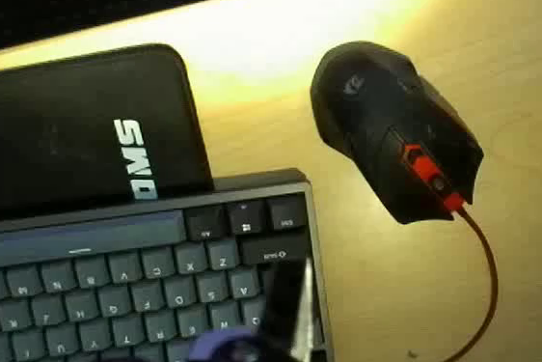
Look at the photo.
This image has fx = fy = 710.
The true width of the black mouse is 6.3 centimetres.
